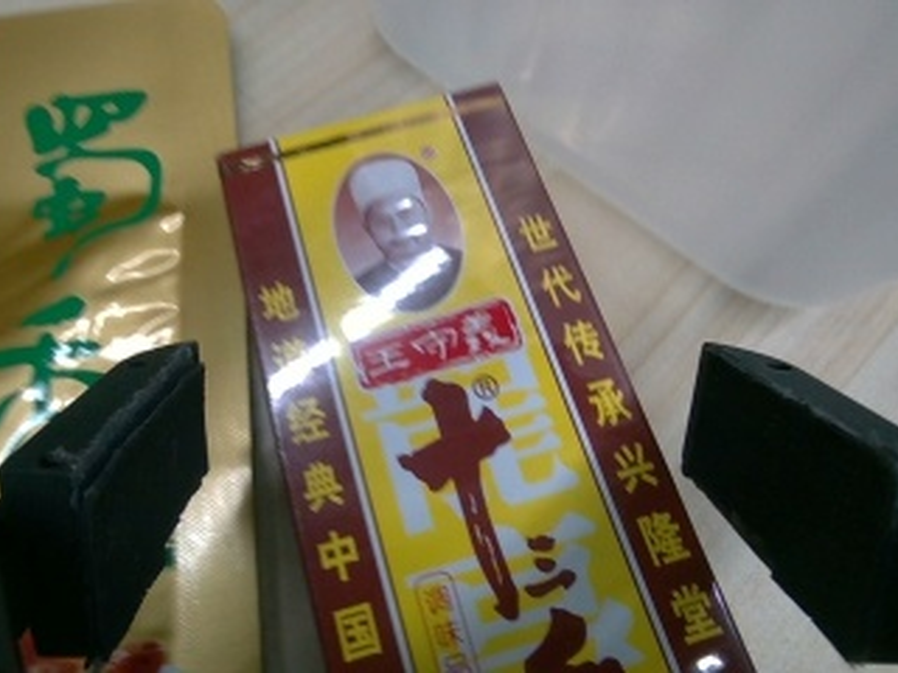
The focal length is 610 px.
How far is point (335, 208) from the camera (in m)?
0.113
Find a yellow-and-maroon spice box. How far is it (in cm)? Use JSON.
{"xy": [503, 553], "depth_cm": 9.1}
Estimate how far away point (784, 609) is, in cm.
11.0
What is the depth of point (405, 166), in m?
0.115
